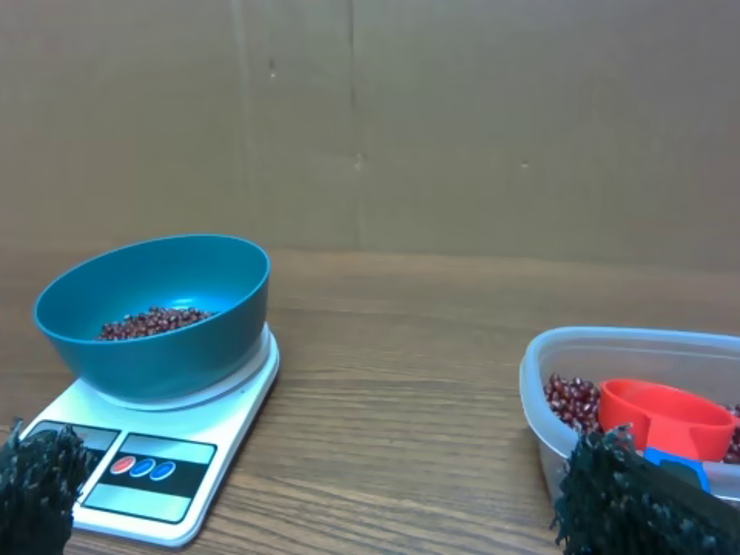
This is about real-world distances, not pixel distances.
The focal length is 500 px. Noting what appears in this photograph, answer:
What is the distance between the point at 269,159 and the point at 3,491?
1.959 feet

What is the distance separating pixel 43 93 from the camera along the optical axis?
651mm

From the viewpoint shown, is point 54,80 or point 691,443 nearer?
point 691,443

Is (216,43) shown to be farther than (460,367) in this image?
Yes

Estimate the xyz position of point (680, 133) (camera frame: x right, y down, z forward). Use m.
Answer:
(0.316, -0.148, 0.534)

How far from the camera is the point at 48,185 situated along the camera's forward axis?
713 mm

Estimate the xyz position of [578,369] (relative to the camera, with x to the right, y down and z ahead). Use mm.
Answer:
(135, 60, 337)

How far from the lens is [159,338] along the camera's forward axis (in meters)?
0.29

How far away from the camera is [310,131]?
1.986 ft

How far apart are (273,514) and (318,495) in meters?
0.03

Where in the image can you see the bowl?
(154, 333)

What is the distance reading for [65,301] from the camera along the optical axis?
1.193 ft

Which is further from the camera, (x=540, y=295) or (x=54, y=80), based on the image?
(x=54, y=80)

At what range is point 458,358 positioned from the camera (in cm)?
43.5

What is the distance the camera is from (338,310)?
20.28 inches

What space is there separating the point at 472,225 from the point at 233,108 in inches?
12.94

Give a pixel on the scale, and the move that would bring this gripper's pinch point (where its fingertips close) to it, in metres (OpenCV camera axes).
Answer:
[210, 417], offset (-0.103, 0.062, 0.244)

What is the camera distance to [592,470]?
92 mm

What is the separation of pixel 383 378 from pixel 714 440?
221 mm
